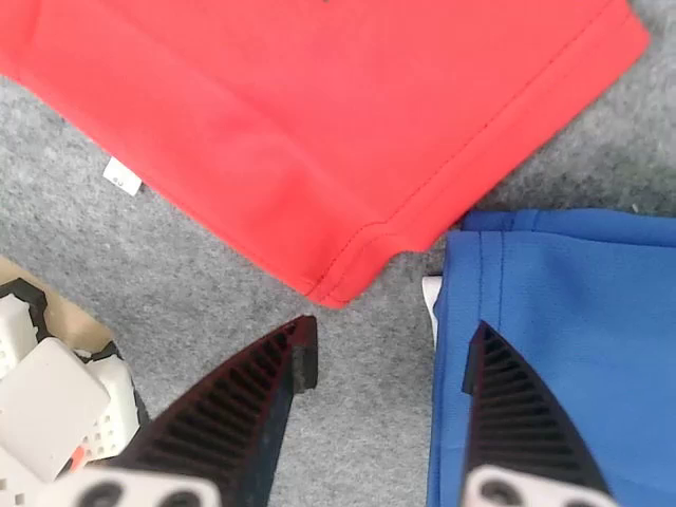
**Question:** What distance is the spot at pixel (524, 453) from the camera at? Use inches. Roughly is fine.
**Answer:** 3 inches

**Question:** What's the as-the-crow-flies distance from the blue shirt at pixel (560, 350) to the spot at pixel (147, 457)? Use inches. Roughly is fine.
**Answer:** 5 inches

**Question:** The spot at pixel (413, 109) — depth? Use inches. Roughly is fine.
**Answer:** 6 inches

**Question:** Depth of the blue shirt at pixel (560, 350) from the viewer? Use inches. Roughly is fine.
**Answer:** 6 inches

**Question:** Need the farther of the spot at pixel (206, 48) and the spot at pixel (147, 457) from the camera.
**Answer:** the spot at pixel (206, 48)

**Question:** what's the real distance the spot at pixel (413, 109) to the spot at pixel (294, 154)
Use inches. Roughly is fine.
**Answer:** 2 inches

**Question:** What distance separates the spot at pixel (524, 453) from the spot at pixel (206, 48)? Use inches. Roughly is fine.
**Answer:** 6 inches

